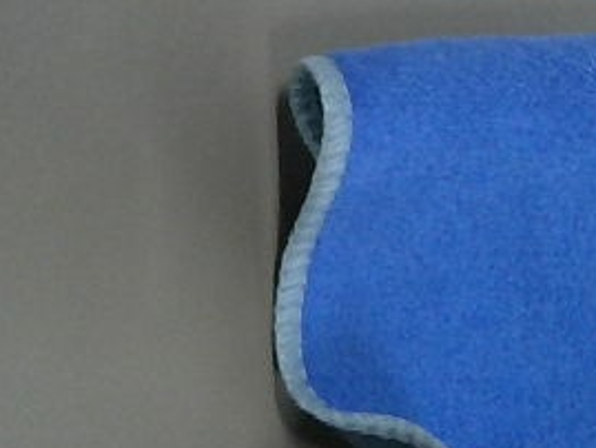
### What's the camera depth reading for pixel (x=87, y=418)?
approximately 20.2 centimetres

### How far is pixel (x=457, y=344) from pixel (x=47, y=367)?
approximately 9.5 centimetres

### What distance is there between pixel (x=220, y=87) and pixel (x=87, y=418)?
approximately 7.3 centimetres

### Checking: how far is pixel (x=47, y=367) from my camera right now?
approximately 19.7 centimetres

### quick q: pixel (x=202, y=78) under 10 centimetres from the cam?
no

